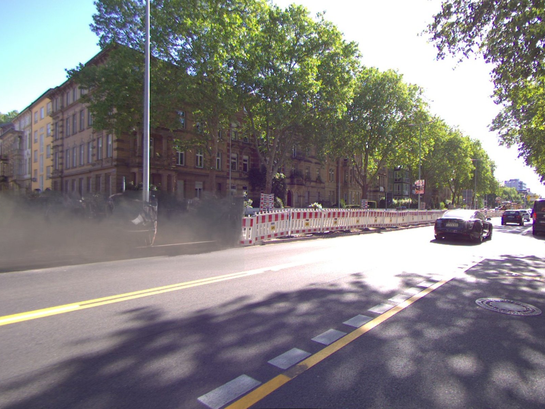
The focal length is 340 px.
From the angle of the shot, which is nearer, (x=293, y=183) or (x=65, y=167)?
(x=65, y=167)

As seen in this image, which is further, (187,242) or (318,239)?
(318,239)

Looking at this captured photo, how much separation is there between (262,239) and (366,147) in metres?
42.2

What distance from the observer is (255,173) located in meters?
44.3

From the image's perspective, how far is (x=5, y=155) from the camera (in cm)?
6638

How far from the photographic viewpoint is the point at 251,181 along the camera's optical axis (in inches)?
1746

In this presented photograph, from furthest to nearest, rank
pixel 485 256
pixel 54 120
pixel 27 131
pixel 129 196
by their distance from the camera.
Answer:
pixel 27 131 → pixel 54 120 → pixel 129 196 → pixel 485 256

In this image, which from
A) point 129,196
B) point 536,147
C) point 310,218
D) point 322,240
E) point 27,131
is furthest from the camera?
point 27,131

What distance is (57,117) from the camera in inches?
1713

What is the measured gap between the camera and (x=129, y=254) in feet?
29.4

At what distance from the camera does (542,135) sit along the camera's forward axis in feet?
131

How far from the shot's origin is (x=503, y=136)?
45.1 meters

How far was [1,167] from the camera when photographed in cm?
6585

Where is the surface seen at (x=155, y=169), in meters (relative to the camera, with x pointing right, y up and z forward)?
(-10.80, 3.06, 31.87)

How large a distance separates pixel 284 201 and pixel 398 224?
2894 centimetres

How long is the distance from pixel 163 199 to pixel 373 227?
21146mm

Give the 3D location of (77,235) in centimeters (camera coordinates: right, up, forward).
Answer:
(-935, -144, 1681)

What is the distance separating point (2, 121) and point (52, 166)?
4038 cm

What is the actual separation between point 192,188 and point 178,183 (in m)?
1.67

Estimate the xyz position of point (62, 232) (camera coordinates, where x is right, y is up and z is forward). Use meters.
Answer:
(-11.27, -1.46, 18.87)

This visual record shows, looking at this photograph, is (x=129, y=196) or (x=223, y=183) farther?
(x=223, y=183)

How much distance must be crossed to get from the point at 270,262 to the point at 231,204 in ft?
115

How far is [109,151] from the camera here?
1242 inches
